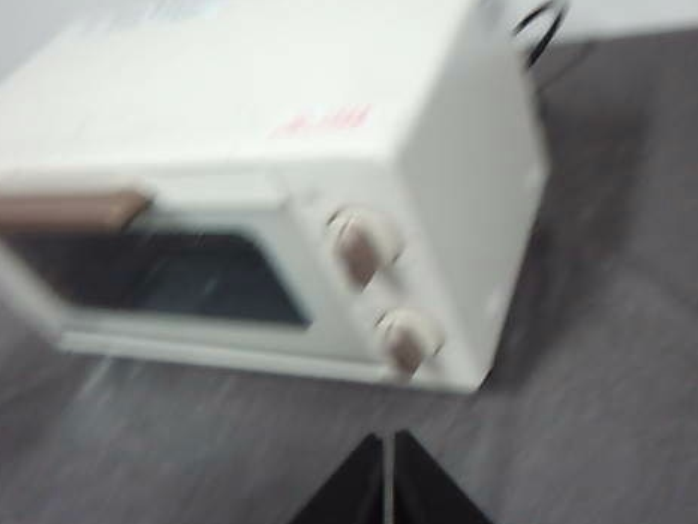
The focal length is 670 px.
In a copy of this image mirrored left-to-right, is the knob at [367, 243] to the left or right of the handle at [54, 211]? Left
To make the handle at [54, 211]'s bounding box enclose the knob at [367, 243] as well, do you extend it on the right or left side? Right
